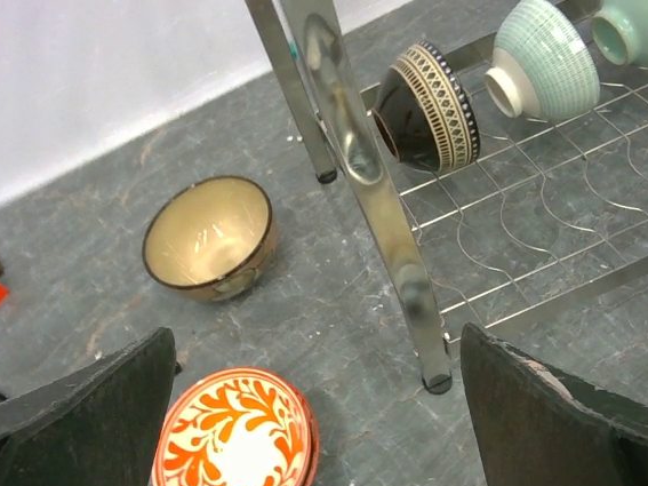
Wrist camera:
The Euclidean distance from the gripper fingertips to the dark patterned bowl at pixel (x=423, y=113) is twenty-nine centimetres.
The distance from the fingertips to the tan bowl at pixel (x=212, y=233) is thirty-eight centimetres.
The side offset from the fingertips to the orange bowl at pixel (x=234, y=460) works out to six centimetres left.
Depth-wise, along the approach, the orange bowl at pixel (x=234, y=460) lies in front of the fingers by five centimetres.
